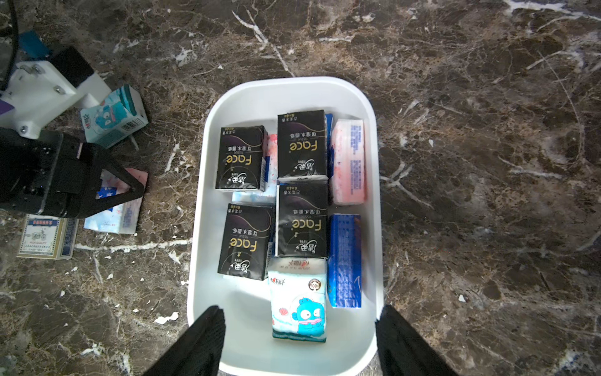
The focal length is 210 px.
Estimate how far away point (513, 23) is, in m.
0.254
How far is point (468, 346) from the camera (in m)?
0.207
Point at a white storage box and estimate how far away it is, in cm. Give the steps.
Position in the image: (255, 354)
Opposite edges: (194, 226), (381, 226)
Apparent span = 381 - 194 = 187 px
Physical span ≈ 16.4 cm
Distance from the camera = focal length × physical span / apparent span = 210 × 16.4 / 187 = 18.4 cm
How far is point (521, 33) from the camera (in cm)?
25.1
